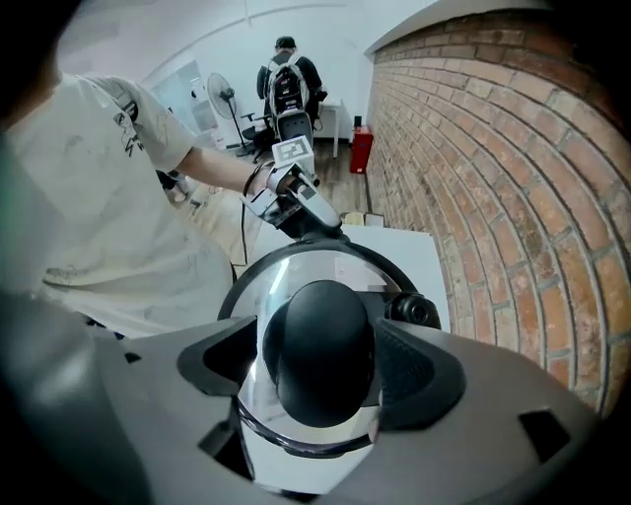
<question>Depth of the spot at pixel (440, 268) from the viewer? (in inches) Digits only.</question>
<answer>15</answer>
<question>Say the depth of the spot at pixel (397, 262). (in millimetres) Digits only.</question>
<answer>403</answer>
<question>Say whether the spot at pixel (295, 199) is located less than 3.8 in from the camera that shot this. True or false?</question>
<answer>false</answer>
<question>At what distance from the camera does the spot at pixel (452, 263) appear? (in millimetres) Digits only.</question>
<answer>356</answer>
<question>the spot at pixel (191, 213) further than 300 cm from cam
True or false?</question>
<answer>false</answer>
